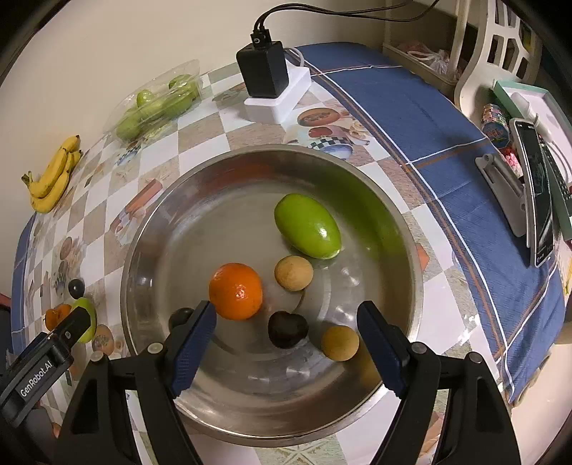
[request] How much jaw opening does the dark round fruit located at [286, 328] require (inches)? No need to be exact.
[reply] 1in.
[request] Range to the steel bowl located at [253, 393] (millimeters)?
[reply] 138mm.
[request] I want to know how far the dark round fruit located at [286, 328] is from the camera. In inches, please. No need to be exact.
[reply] 5in.
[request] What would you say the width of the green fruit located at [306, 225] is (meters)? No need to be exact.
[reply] 0.03m.
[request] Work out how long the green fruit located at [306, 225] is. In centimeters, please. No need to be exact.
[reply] 6cm.
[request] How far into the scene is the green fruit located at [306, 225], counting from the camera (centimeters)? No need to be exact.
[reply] 15cm.
